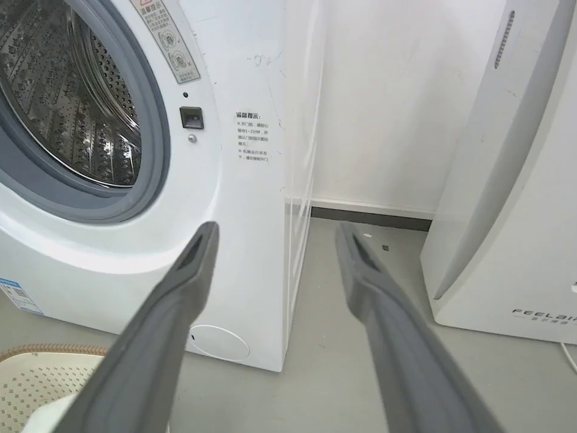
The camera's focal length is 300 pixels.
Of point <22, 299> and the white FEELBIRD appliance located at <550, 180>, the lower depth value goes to the white FEELBIRD appliance located at <550, 180>.
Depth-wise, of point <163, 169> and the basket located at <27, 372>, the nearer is point <163, 169>.
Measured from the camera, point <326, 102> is 75 cm away.
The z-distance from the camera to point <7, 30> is 40 cm.
